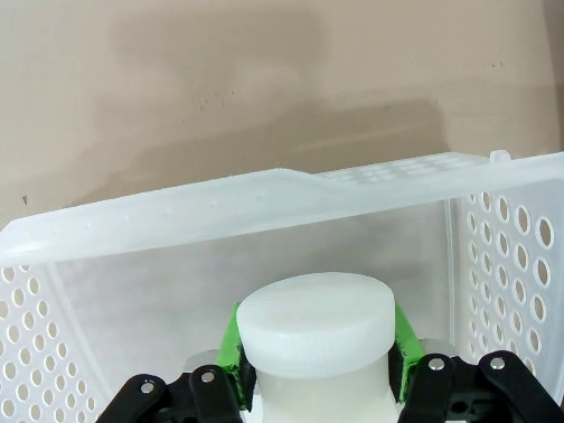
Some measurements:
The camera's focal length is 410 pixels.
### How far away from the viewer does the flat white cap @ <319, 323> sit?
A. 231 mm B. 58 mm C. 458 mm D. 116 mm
D

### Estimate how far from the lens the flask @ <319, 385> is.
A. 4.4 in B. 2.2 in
A

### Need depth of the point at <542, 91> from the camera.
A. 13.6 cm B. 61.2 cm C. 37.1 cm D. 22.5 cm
A

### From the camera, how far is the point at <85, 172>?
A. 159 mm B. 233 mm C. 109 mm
A

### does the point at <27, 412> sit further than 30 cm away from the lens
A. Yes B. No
B

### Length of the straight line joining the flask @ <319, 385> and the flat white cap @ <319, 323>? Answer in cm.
1.9 cm

